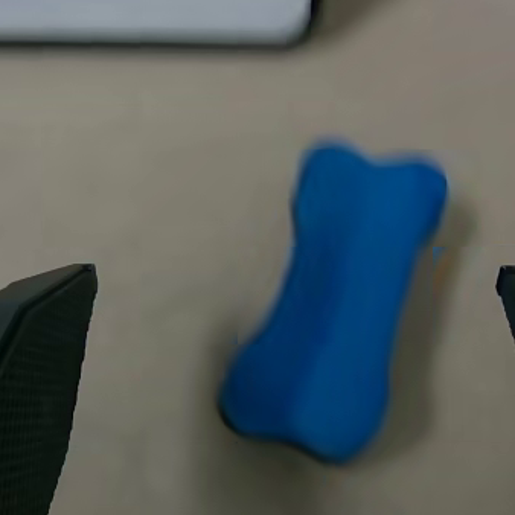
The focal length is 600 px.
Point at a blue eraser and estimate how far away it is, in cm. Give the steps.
Pixel: (339, 297)
Opposite edges: (289, 443), (380, 160)
Size in pixels = √((380 - 289)² + (443 - 160)²) = 297 px
True size ≈ 6.9 cm
Depth = focal length · true size / size in pixels = 600 · 6.9 / 297 = 13.9 cm
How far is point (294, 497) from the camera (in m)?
0.12
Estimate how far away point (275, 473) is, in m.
0.12
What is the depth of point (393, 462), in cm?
11.8
